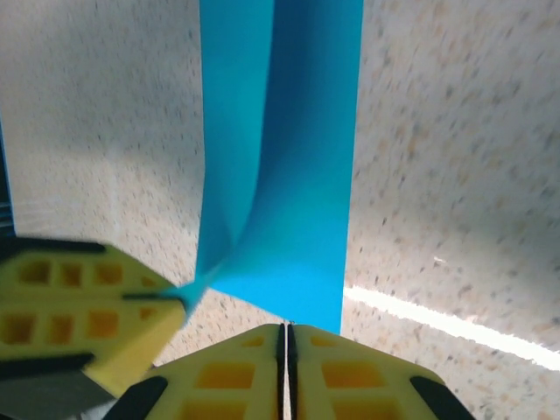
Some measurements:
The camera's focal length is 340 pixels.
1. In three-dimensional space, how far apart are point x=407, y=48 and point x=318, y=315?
4.8in
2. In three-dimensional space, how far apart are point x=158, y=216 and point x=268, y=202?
4.5in
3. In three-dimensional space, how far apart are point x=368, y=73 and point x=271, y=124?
2.1in
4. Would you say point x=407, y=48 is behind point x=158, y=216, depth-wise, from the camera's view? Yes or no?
no
